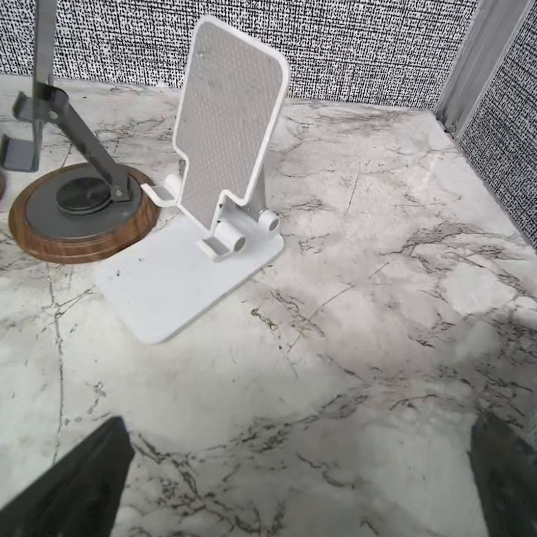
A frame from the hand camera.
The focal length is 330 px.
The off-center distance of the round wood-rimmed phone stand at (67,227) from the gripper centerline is 14.1 cm left.
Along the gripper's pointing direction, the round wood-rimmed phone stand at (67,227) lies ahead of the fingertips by 13.4 cm.
